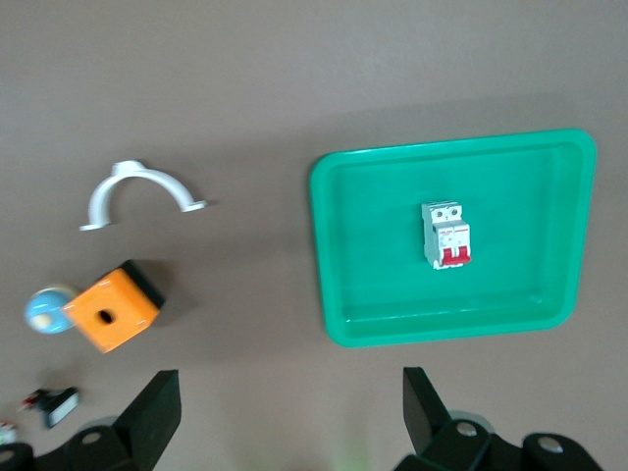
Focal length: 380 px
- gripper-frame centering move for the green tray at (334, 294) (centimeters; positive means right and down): +4, +5
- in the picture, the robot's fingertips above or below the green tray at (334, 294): below
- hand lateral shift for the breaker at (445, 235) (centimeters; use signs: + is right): +16
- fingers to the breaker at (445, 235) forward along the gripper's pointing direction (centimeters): 27
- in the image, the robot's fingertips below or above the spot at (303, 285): below
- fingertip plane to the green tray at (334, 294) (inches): 13
